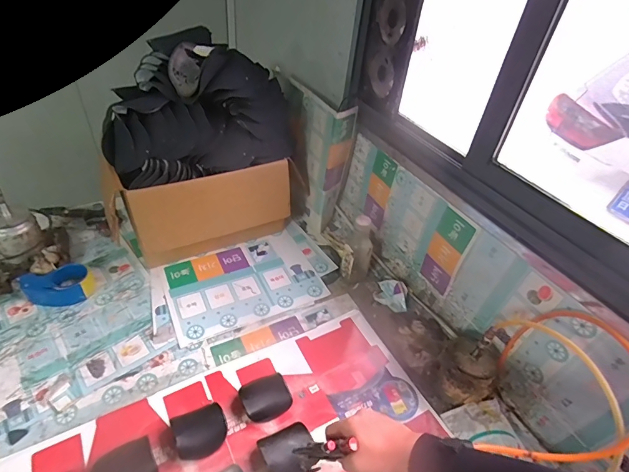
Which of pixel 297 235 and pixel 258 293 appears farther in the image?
pixel 297 235

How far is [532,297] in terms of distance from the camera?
0.737 metres

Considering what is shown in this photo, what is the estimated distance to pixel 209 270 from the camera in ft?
3.526

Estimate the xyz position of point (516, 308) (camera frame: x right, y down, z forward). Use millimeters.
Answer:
(400, 143, 776)

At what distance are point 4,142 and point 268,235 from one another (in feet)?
4.360

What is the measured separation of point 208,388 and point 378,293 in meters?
0.481

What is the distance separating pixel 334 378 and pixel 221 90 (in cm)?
72.4

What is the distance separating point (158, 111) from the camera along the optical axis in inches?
35.80

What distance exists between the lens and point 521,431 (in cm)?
80.6

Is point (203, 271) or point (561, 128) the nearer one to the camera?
point (203, 271)

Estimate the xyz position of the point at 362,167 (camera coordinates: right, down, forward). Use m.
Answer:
(0.140, -0.200, 1.120)

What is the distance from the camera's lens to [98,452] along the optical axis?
0.692 m

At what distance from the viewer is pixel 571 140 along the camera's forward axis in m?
2.206

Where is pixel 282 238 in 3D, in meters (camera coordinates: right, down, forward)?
(-0.098, 0.009, 1.195)

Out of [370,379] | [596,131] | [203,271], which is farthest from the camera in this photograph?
[596,131]

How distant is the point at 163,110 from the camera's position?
2.975 ft

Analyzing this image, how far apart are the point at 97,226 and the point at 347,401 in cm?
88.9

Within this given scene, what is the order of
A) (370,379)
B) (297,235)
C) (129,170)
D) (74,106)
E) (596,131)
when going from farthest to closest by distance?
1. (596,131)
2. (74,106)
3. (297,235)
4. (129,170)
5. (370,379)

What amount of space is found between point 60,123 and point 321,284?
1459 millimetres

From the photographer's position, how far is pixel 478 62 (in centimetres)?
79.8

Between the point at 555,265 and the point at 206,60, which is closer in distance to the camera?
the point at 555,265

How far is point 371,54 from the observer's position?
1.007 metres

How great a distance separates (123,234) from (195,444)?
28.35 inches
